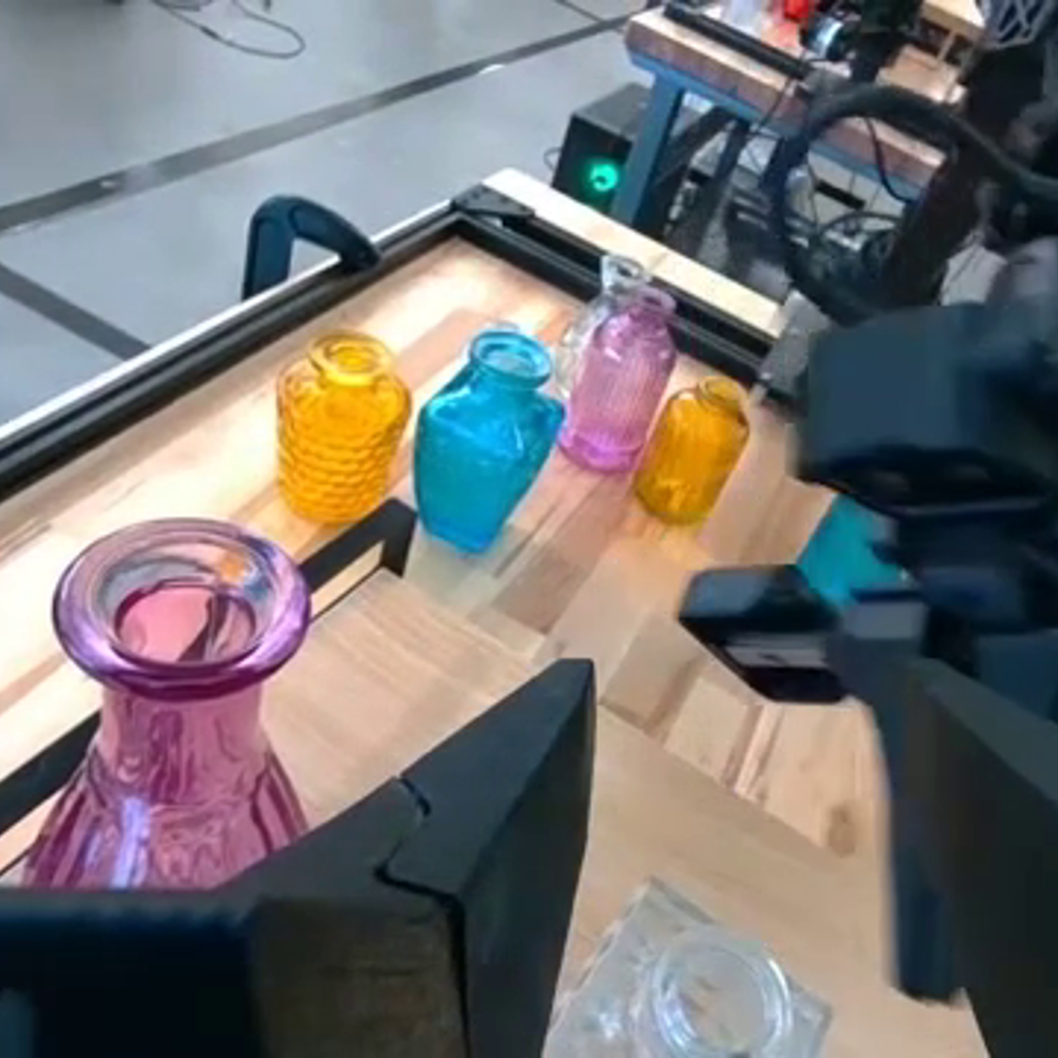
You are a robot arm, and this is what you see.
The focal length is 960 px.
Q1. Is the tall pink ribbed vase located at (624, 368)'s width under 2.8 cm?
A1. no

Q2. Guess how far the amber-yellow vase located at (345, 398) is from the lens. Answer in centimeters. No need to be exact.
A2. 51 cm

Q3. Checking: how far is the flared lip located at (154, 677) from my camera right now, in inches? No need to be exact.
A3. 5 in

